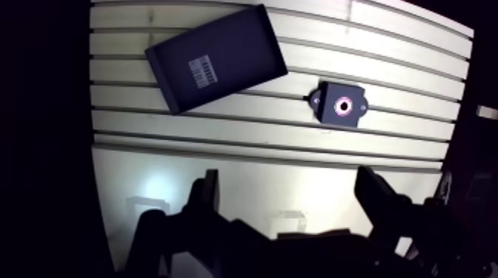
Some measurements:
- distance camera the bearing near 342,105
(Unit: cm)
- roughly 49 cm
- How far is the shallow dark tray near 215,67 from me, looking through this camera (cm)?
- roughly 47 cm
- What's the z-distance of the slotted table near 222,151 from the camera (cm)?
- roughly 54 cm
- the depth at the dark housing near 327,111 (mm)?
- roughly 486 mm
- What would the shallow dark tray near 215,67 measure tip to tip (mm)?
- roughly 210 mm
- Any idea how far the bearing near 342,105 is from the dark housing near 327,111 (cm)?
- roughly 3 cm
